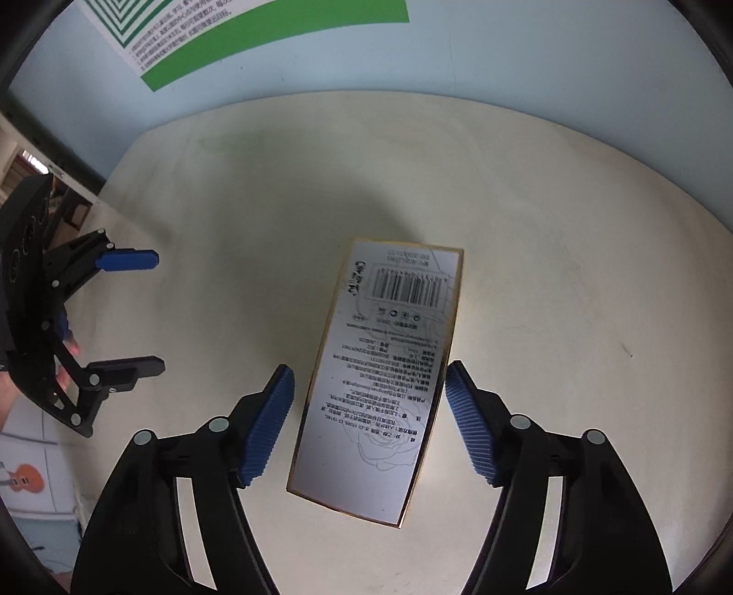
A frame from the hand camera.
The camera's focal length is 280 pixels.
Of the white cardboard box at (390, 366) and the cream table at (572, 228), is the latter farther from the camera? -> yes
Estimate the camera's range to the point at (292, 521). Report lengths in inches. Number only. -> 4.7
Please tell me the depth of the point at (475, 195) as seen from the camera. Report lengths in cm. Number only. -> 15.6
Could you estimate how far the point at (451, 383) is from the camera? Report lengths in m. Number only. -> 0.099
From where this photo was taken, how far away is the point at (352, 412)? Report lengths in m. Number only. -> 0.092
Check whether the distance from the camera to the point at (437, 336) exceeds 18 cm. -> no
